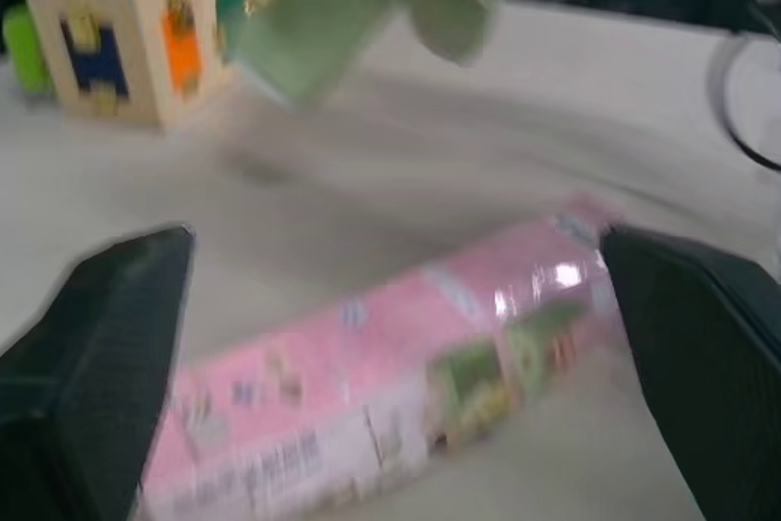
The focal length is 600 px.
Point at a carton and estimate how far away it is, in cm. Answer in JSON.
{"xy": [382, 380], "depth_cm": 21.5}
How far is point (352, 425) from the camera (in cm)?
21.3
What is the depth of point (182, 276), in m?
0.096
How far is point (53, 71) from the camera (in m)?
0.505
